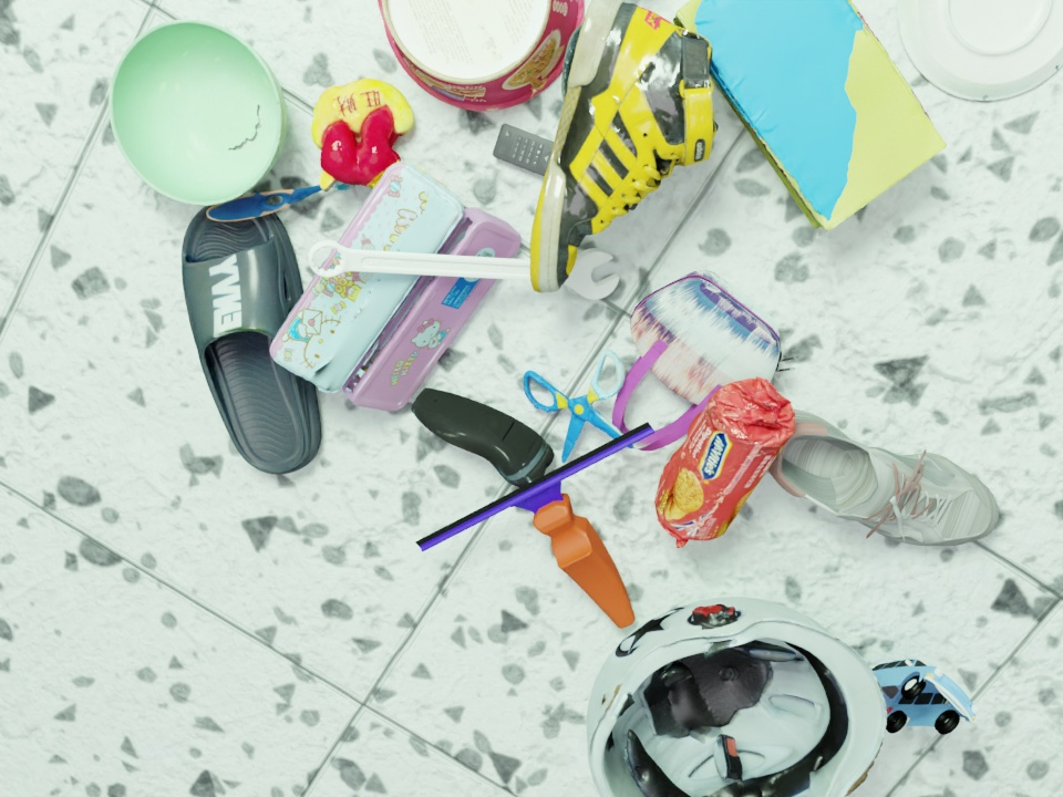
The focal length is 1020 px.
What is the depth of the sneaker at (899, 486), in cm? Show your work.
Edges: (778, 453), (997, 523)
Physical size parallel to the image plane ≈ 20.5 cm
Size in pixels = √((997 - 778)² + (523 - 453)²) = 230 px
Depth = focal length · physical size / size in pixels = 1020 · 20.5 / 230 = 90.9 cm
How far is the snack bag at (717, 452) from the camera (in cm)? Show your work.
Edges: (773, 384), (669, 533)
Physical size parallel to the image plane ≈ 16.1 cm
Size in pixels = √((773 - 669)² + (533 - 384)²) = 182 px
Depth = focal length · physical size / size in pixels = 1020 · 16.1 / 182 = 90.2 cm
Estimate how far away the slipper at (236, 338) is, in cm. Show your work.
Edges: (238, 220), (275, 475)
Physical size parallel to the image plane ≈ 23.7 cm
Size in pixels = √((275 - 238)² + (475 - 220)²) = 258 px
Depth = focal length · physical size / size in pixels = 1020 · 23.7 / 258 = 93.7 cm
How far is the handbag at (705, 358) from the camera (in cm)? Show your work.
Edges: (612, 425), (770, 325)
Physical size parallel to the image plane ≈ 16.9 cm
Size in pixels = √((770 - 612)² + (425 - 325)²) = 187 px
Depth = focal length · physical size / size in pixels = 1020 · 16.9 / 187 = 92.2 cm
